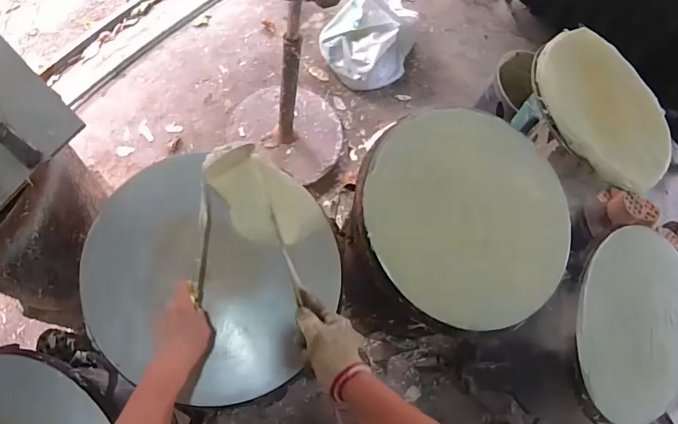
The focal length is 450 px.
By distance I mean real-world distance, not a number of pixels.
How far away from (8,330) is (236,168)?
4.003ft

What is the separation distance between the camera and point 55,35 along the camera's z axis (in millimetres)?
1754

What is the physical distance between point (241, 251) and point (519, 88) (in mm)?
1182

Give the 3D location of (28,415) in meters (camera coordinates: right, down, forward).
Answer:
(-0.444, 0.319, 0.505)

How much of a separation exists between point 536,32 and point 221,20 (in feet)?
5.288

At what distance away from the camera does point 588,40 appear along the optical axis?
2.835 ft

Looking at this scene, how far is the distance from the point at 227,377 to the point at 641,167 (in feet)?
2.969

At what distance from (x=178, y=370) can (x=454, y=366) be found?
0.891m

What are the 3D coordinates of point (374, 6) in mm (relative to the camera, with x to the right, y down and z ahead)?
(168, -833, 1715)

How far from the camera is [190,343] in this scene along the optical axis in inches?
19.86

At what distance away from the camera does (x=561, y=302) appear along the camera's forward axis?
2.383 ft

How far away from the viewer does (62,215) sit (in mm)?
696

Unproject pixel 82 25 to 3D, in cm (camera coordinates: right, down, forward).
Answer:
(-121.9, -90.4, 178.1)

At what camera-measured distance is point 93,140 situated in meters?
1.509

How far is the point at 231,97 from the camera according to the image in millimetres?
1685

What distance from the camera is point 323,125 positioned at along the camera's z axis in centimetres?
169.5

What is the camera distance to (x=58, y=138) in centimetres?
56.7
